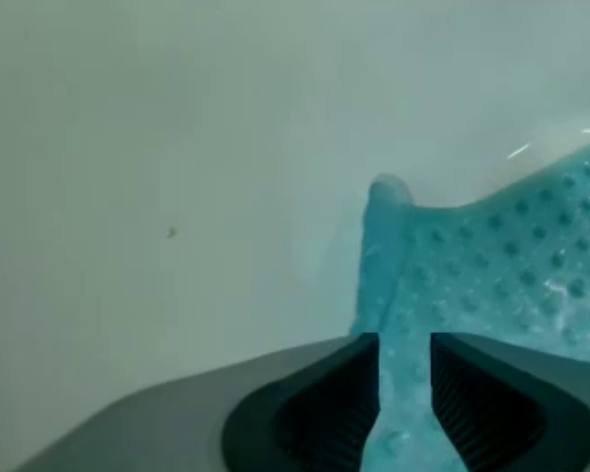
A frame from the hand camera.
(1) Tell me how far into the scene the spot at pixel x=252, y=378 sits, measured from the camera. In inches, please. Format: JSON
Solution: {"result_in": 3.0}
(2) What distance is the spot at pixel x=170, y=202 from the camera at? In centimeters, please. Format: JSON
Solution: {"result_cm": 22.1}
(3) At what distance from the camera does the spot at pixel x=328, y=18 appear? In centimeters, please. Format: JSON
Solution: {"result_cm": 17.4}
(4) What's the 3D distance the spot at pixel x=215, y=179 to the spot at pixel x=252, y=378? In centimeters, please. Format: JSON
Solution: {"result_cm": 16.9}
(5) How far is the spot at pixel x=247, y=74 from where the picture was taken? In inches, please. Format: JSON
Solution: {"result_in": 7.7}
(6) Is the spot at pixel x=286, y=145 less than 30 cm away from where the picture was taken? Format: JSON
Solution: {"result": true}
